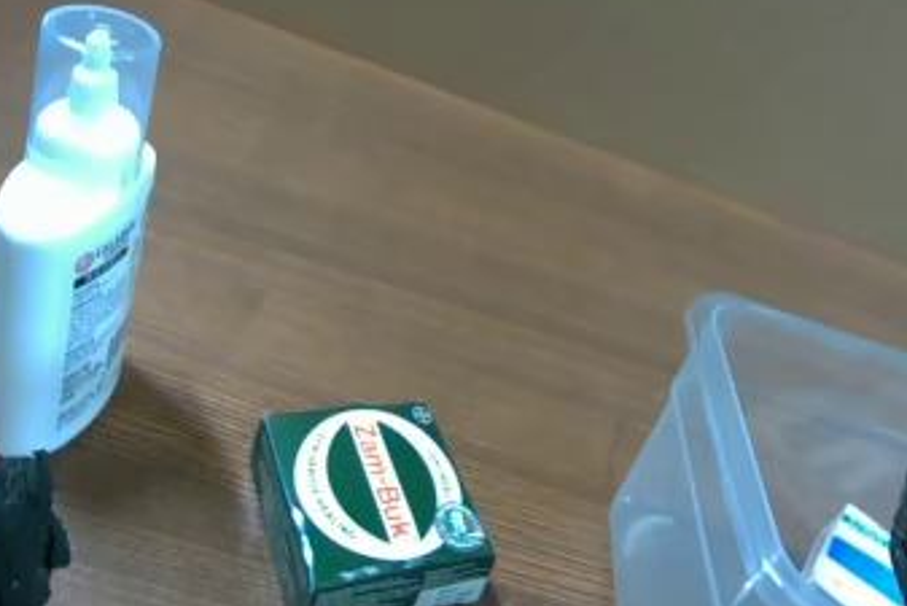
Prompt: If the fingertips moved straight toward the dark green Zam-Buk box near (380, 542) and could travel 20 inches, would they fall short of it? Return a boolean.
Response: False

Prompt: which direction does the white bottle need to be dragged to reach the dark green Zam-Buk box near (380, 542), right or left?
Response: Right.

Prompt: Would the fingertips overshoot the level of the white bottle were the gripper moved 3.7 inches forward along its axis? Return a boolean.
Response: False

